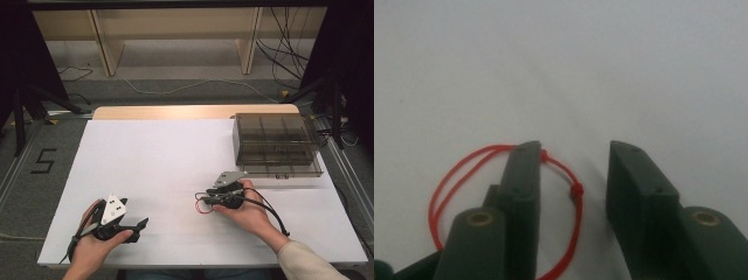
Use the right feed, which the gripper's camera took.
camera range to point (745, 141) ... 13.0 centimeters
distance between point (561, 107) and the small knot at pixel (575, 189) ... 3.8 centimeters
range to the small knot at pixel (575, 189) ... 11.6 centimeters
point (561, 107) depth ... 13.5 centimeters
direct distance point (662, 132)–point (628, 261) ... 6.6 centimeters
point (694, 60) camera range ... 15.2 centimeters
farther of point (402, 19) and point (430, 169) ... point (402, 19)
